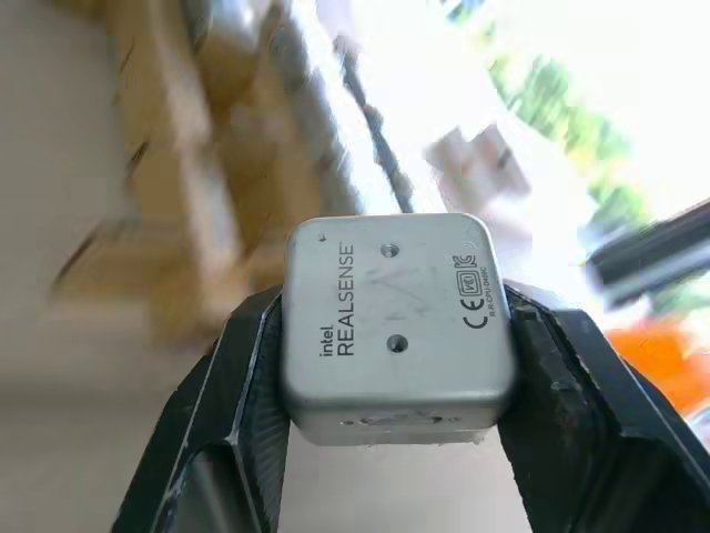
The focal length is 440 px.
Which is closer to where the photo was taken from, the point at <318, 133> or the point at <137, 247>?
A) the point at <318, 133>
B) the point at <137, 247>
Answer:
B
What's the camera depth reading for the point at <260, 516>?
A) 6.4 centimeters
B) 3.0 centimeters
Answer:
A
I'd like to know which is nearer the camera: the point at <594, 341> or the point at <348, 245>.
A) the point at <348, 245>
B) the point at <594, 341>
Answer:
B
